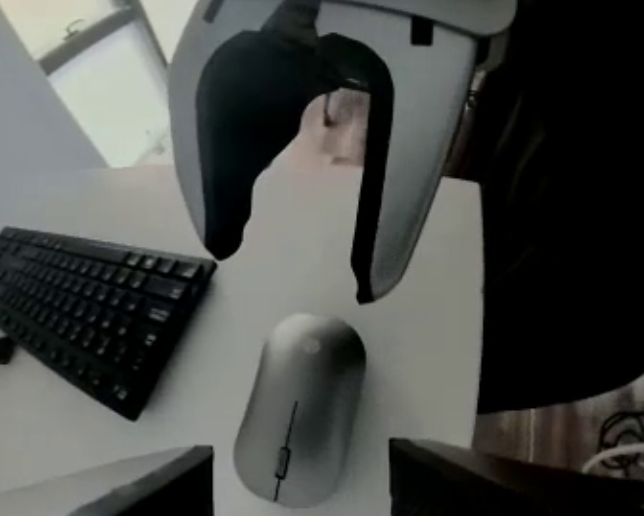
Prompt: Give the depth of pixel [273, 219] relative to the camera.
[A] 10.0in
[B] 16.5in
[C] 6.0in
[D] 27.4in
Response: A

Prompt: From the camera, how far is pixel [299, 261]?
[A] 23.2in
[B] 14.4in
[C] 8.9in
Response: C

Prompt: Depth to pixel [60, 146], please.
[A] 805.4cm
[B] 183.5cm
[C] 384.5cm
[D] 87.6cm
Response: D

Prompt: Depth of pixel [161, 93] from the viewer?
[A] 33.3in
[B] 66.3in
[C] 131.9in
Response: B

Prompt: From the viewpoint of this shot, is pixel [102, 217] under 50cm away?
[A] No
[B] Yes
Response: B

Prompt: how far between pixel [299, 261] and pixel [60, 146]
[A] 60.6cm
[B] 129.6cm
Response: B

